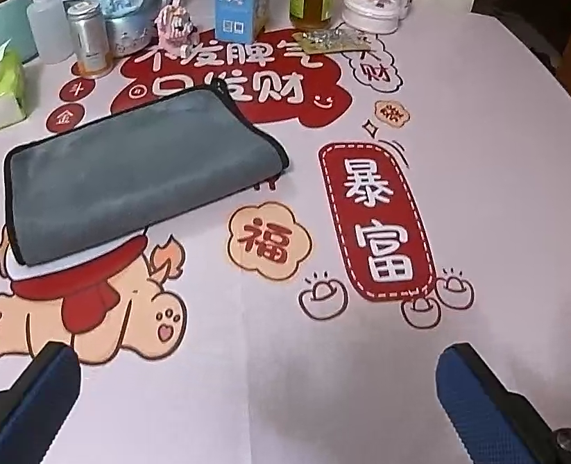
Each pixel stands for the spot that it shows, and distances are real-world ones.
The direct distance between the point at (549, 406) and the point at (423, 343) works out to 152 mm.
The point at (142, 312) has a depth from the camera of 362 mm.
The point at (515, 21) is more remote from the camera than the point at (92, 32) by 2178 mm.
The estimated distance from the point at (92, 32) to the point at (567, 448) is 647 mm.
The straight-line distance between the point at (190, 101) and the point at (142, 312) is 291 mm.
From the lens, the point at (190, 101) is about 524 mm away.
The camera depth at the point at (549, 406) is 330 mm.
